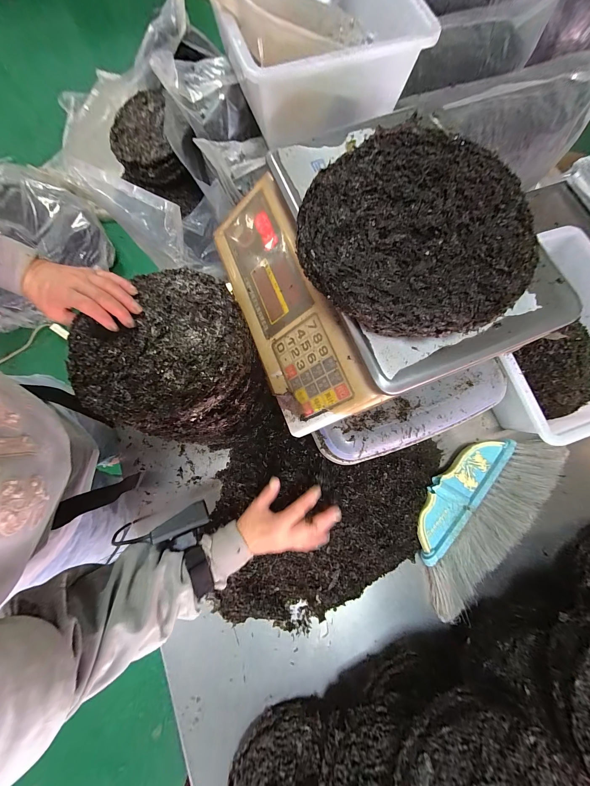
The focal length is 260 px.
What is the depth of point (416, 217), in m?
0.231
